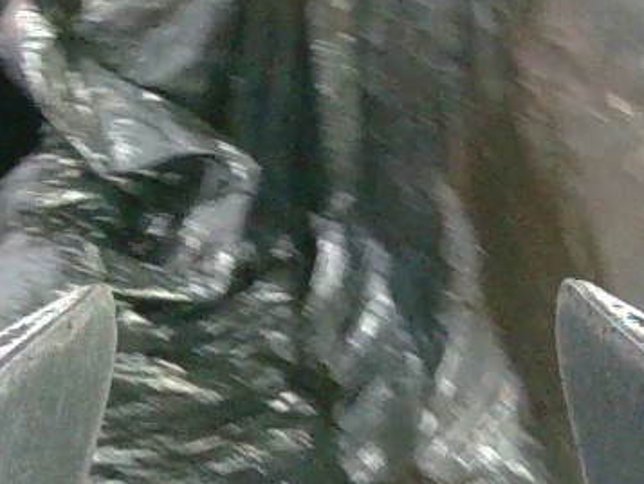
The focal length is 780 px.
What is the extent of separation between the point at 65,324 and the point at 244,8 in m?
0.114

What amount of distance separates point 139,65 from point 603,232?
13.0 cm

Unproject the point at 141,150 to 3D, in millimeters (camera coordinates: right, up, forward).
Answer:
(-50, 26, 217)

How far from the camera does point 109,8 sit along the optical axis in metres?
0.206

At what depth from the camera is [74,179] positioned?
220mm

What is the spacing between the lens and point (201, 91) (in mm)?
216

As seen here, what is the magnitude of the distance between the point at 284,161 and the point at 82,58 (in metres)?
0.061

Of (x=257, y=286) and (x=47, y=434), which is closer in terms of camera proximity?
(x=47, y=434)

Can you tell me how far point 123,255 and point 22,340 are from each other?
0.372ft

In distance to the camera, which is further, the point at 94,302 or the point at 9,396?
the point at 94,302

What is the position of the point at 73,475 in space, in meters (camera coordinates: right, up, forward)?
(-0.039, -0.036, 0.125)

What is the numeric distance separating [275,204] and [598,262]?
91 mm

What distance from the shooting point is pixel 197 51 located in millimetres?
211

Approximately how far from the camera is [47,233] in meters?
0.221

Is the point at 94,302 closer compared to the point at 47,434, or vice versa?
the point at 47,434

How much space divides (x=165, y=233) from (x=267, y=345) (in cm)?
4.5

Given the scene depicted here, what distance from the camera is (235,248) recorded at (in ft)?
0.751

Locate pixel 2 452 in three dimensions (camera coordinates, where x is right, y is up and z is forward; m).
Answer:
(-0.040, -0.026, 0.099)

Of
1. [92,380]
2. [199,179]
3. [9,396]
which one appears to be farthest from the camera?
[199,179]

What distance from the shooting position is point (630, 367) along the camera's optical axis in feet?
0.350

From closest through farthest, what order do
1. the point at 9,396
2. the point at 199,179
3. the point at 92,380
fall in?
the point at 9,396, the point at 92,380, the point at 199,179

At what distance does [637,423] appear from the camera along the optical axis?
10.5cm

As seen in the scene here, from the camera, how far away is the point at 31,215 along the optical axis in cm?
22.2
